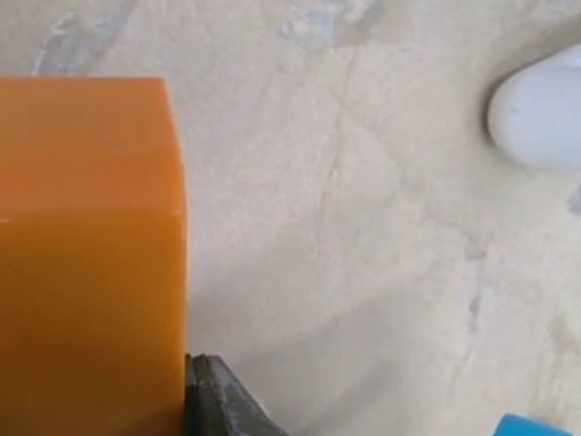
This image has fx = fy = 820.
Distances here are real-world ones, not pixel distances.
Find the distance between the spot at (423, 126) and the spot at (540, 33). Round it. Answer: 0.07m
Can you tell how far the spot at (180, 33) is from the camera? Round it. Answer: 0.21m
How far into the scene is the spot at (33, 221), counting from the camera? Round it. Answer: 0.10m
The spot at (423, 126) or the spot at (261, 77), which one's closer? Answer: the spot at (261, 77)
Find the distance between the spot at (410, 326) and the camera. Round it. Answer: 0.29m
